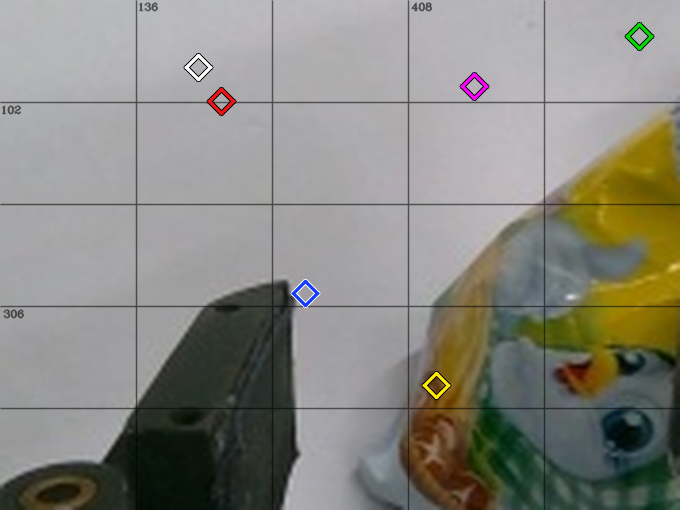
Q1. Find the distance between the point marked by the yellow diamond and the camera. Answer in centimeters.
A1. 20.2 cm

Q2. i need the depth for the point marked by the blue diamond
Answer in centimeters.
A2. 25.3 cm

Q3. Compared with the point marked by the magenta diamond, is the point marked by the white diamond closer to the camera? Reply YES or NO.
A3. YES

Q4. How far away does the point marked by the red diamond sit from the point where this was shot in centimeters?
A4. 28.5 cm

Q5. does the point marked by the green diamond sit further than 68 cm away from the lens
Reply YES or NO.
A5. NO

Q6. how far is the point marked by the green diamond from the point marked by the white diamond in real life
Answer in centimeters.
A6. 23.0 cm

